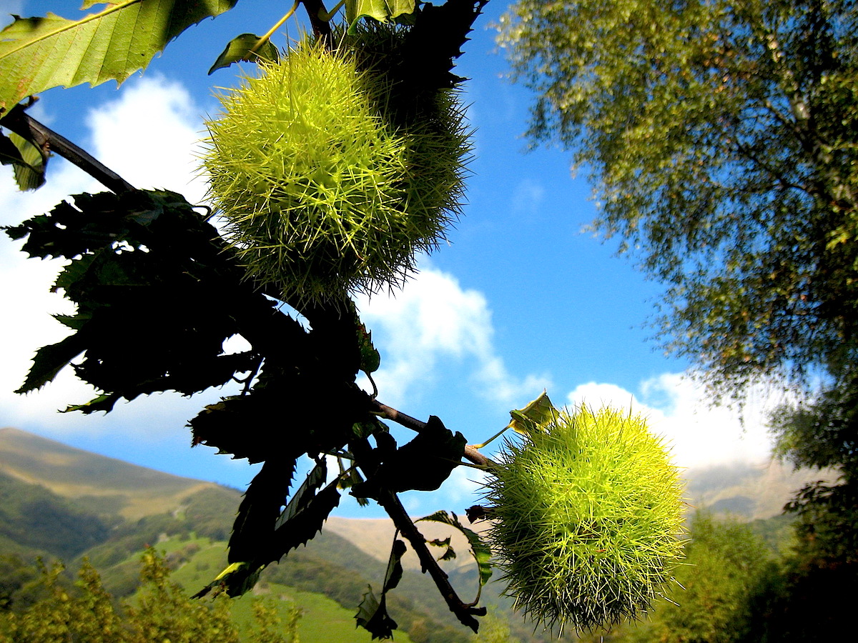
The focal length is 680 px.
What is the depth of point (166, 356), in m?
0.22
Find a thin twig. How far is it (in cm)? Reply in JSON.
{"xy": [430, 561], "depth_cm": 23.9}
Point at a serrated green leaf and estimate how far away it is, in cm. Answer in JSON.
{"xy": [473, 543], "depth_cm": 25.6}
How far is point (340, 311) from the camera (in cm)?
21.5
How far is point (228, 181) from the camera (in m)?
0.20
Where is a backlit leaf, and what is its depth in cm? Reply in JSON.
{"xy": [244, 51], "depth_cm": 20.2}
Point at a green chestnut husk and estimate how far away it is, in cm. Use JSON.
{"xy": [334, 170], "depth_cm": 19.0}
